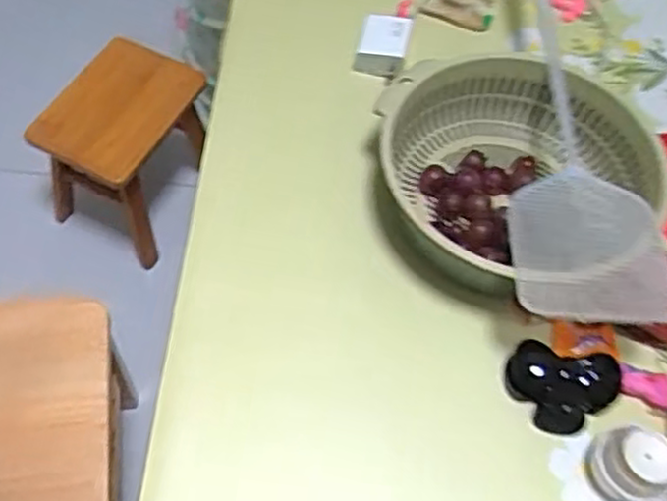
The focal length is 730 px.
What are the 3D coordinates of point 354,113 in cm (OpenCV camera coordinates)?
(2.0, -13.5, 71.5)

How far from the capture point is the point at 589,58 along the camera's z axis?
0.79 m

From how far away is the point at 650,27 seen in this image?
825 millimetres

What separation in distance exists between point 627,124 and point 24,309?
0.63 meters

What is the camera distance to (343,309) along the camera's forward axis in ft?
2.09

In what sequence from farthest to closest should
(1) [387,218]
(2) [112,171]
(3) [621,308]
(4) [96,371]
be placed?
1. (2) [112,171]
2. (4) [96,371]
3. (1) [387,218]
4. (3) [621,308]

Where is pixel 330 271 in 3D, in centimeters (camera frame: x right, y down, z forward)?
(-0.3, 1.9, 66.0)

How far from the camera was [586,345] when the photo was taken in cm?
60.0

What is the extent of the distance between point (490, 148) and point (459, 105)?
0.05 meters

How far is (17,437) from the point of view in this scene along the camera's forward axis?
2.387 ft

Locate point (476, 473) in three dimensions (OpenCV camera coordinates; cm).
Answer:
(10.6, 16.6, 56.8)

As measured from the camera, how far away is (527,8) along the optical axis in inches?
31.91

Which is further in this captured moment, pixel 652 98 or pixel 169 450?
pixel 652 98

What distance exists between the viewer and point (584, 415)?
1.900 feet

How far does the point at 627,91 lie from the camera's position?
2.495ft

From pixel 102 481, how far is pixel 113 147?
1.483 ft

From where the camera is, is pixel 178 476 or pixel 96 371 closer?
pixel 178 476

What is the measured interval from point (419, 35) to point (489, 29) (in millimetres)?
73

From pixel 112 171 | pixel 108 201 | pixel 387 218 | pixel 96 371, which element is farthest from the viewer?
pixel 108 201

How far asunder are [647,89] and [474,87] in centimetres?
20.5

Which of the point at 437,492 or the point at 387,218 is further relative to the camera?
the point at 387,218

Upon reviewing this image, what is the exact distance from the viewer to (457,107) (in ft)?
2.30

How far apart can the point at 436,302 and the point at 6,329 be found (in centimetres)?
46.7
